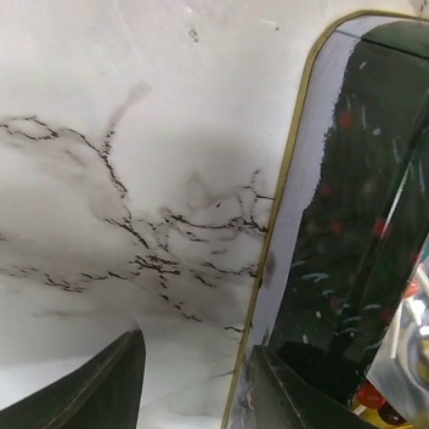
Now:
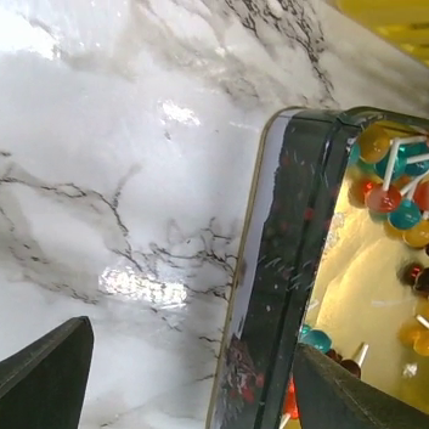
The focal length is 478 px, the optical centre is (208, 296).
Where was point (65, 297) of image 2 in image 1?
[35, 284]
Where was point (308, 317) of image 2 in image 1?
hidden
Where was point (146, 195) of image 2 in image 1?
[156, 135]
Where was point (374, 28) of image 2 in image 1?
out of view
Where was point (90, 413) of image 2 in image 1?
hidden
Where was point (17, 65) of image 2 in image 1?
out of view
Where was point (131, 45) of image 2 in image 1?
out of view
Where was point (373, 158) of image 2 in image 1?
out of view
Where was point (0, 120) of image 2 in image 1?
out of view
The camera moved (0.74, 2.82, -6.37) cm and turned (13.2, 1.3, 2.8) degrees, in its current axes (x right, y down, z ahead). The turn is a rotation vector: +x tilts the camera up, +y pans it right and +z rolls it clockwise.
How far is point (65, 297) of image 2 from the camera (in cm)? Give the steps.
Match in image 1: (35, 284)
Lens distortion: small
Without the rotation = (35, 284) rotated by (-13.2, -1.3, -2.8) degrees = (21, 405)
Parallax in y = 405 − 297 = 108 px
Pixels from centre = 405 − 296 = 109 px
Depth = (focal length × move down − pixels from centre × move ahead) ÷ parallax = (478 × 2.82 − 109 × (-6.37)) ÷ 108 = (1347.96 − (-694.33)) ÷ 108 = 2042.29 ÷ 108 = 18.9 cm
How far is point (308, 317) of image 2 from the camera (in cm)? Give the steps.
Match in image 1: hidden, so can't triangulate
Estimated depth ≈ 23.3 cm
